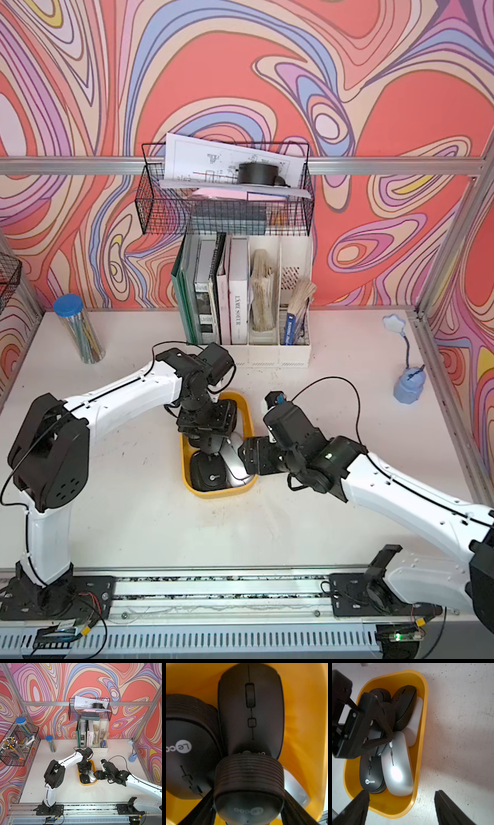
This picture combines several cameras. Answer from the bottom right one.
Could you estimate how far the storage box @ (390, 811) is from the fingertips of the gripper? Answer in mm.
90 mm

